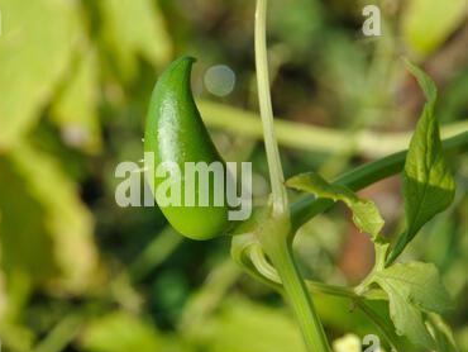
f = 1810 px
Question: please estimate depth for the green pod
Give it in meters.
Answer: about 0.344 metres

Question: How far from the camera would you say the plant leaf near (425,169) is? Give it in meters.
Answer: about 0.356 metres

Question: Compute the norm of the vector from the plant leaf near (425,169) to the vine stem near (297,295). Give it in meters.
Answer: about 0.036 metres

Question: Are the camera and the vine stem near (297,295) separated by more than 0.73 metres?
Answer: no

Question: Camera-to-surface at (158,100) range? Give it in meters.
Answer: about 0.348 metres

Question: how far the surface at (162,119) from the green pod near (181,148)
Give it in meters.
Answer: about 0.007 metres

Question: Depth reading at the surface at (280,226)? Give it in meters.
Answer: about 0.354 metres

